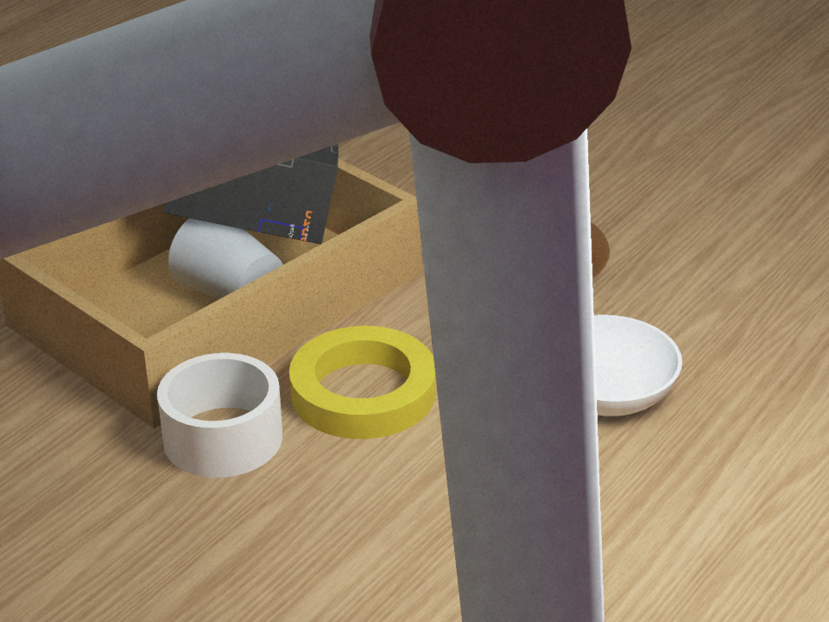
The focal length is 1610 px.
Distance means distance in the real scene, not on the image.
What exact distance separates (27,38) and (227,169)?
1.334 m

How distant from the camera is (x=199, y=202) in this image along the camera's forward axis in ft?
4.376

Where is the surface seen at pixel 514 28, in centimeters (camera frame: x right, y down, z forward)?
(3.2, -9.2, 52.2)

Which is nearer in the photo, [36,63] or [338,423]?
[36,63]

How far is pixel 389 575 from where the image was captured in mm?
1115

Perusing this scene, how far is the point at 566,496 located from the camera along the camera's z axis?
66.5cm

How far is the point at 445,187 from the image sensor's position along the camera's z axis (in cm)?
58.1

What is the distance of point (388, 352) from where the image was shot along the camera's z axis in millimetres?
1301

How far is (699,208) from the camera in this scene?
4.946ft

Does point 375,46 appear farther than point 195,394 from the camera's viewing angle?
No

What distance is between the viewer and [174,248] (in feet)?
4.449

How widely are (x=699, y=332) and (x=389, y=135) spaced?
1.416 ft

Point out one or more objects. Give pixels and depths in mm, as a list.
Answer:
- cup (218, 258): 1334 mm

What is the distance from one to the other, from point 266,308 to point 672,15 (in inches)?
30.62

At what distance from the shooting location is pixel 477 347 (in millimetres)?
618

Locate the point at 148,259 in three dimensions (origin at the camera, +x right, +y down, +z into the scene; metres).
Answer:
(-0.237, -0.046, 1.438)

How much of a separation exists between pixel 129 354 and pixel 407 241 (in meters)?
0.283

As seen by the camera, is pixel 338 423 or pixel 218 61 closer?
pixel 218 61
